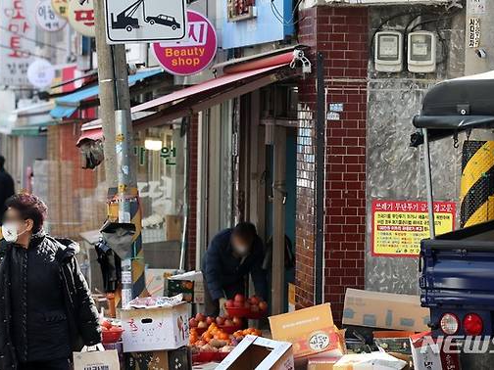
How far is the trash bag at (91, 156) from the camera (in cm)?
1171.9
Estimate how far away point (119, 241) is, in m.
9.883
